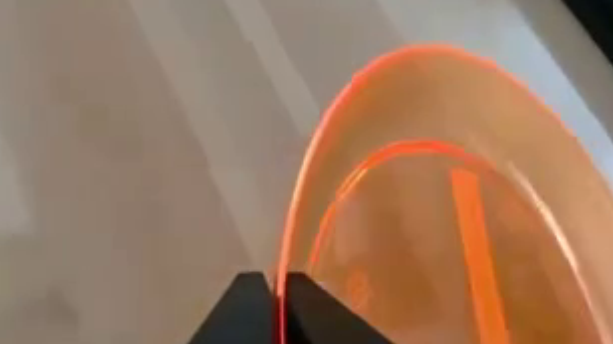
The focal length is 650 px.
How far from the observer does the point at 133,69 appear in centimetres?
17.8

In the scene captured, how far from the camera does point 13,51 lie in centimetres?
16.3

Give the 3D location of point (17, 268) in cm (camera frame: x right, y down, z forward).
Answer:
(-6.4, 2.1, 13.5)

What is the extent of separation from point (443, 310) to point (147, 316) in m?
0.073

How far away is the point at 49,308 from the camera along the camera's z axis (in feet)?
0.441

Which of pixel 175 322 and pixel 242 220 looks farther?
pixel 242 220

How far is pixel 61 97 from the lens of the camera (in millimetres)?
163

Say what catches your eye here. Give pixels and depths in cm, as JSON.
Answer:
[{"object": "small translucent orange plate", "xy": [449, 252], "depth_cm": 17.3}]

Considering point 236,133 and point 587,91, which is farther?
point 587,91

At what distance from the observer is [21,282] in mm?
134

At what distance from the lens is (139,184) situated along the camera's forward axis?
160mm

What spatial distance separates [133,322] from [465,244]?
87 mm

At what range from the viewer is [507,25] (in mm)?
270

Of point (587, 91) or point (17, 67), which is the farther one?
point (587, 91)

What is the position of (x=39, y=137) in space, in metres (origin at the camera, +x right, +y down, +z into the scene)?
(-0.066, -0.009, 0.154)

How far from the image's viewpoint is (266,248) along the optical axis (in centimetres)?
16.8

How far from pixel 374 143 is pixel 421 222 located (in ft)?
0.077

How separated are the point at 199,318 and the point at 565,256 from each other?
0.102 meters
